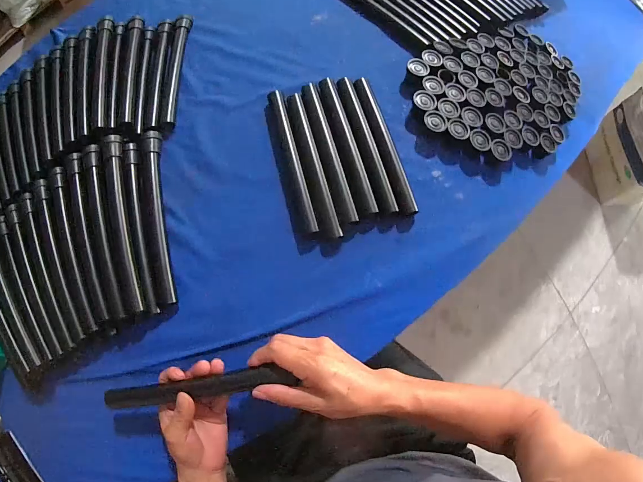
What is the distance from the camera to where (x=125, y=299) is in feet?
1.200

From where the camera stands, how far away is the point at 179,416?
0.992ft

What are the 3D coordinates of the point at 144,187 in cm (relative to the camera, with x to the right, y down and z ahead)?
(-24.4, -7.0, 42.4)

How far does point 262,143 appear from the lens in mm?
465

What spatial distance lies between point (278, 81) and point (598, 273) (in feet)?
4.655

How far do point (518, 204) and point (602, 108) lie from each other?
38.6cm

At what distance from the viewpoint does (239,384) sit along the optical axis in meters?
0.333

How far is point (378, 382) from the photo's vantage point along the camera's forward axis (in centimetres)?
32.2

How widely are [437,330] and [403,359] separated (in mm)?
578

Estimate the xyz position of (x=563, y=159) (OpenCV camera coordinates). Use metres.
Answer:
(0.419, -0.136, 0.474)

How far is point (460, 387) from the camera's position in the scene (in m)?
0.337

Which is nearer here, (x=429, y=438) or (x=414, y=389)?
(x=414, y=389)

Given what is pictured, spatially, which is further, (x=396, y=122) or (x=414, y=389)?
(x=396, y=122)

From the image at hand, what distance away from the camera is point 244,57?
50.1 cm

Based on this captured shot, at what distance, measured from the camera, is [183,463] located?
30.5cm

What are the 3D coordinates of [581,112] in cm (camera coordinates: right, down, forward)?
(51.0, -24.6, 49.7)

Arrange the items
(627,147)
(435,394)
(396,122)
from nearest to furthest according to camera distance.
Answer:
(435,394), (396,122), (627,147)

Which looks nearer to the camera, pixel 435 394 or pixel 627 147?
pixel 435 394

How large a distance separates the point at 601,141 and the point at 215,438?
1.626 meters

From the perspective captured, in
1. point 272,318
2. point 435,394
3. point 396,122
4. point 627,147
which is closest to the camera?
point 435,394

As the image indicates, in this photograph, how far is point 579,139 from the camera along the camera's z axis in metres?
0.491

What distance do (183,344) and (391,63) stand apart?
1.722 ft

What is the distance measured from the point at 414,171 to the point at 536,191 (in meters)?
0.212
